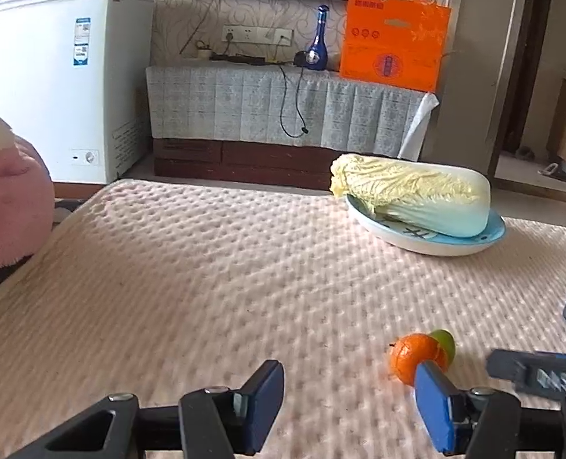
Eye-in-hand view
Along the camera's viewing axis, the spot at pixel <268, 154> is 1.84 meters out.
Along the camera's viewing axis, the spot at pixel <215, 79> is 1.73 meters out.
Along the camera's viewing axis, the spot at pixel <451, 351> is 0.30 meters out.
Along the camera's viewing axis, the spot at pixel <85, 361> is 0.28 meters out.
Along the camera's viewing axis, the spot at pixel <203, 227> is 0.49 meters out.
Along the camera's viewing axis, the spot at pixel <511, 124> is 3.19 meters out.
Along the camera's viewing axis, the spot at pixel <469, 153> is 2.15 meters out.
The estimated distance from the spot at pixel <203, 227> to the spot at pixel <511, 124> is 3.46 meters.
